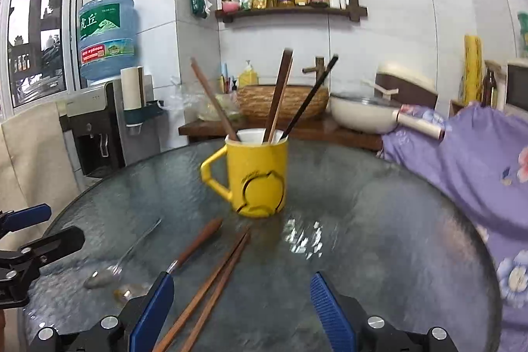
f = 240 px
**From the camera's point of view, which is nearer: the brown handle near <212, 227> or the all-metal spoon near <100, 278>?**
the all-metal spoon

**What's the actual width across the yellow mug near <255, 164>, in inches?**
4.7 in

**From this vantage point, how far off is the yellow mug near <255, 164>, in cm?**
30.0 cm

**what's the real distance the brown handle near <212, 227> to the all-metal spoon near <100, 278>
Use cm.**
15.9 cm

